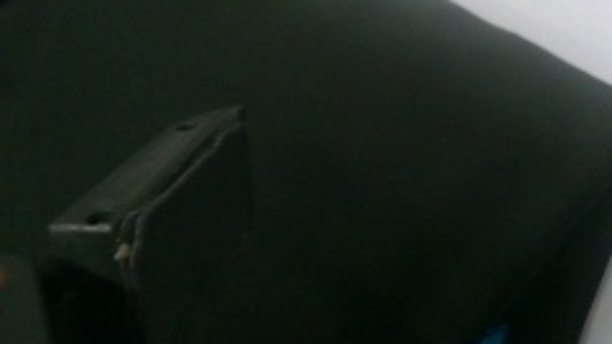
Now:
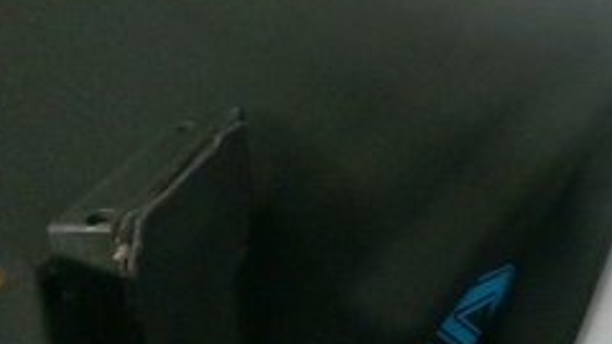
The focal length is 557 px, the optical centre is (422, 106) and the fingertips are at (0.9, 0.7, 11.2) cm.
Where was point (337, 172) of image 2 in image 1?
[337, 229]
